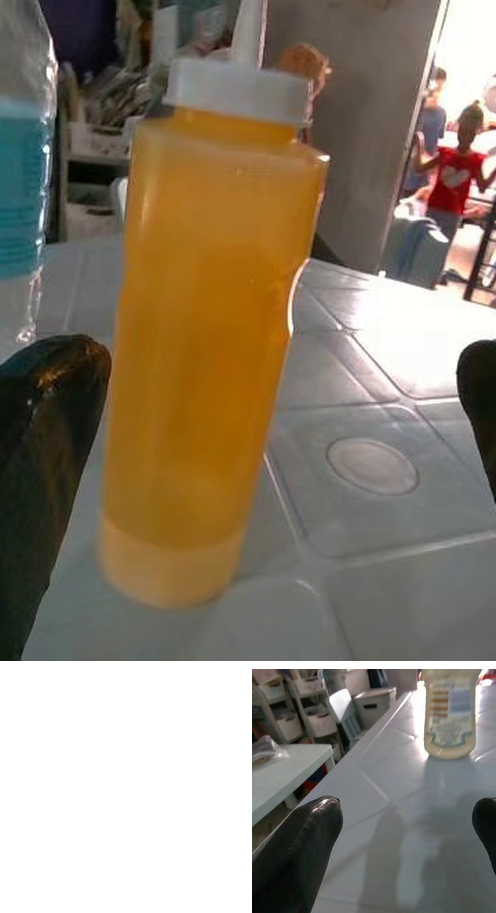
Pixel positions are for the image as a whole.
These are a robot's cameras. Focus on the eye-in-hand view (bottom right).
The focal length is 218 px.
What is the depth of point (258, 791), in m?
0.80
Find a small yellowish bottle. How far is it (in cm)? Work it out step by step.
Pixel: (450, 712)
Endpoints: (424, 714), (474, 714)
Apparent size = 474 - 424 = 50 px
True size: about 5.4 cm
Distance from the camera = focal length * true size / apparent size = 218 * 5.4 / 50 = 23.5 cm
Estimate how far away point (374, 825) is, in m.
0.17
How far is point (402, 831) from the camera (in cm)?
16.6
